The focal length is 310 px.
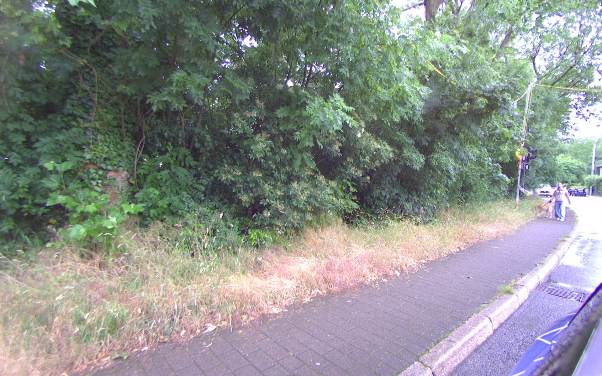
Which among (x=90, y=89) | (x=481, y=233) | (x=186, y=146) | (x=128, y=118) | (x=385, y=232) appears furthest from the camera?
(x=481, y=233)

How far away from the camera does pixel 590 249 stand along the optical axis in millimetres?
7643

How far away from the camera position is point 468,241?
24.0 feet

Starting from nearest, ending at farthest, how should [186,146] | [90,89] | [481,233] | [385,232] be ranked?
[90,89] → [186,146] → [385,232] → [481,233]

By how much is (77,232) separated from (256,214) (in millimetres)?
2442

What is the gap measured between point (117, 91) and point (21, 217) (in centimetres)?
180

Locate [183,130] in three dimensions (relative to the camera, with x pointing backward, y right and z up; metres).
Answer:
(-4.47, -1.63, 0.74)

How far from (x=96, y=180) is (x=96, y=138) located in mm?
507

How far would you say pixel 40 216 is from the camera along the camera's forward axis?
368cm

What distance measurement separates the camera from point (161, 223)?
4.31 meters

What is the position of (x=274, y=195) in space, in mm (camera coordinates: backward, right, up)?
(-4536, -325, -150)

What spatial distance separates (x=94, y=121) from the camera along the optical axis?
12.7 ft

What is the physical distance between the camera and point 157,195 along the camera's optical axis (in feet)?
14.3

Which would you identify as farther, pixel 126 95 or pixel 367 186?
pixel 367 186

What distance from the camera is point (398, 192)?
8.64m

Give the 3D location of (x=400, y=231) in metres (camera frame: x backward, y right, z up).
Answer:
(-6.21, 2.06, -0.91)

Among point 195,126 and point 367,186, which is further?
point 367,186

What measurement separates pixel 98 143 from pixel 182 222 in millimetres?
1406

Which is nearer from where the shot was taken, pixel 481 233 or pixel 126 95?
pixel 126 95

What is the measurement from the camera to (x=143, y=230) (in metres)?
4.13

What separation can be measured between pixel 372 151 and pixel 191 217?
3.86m

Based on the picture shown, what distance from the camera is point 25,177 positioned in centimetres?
326

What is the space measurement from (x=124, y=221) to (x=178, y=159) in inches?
41.2
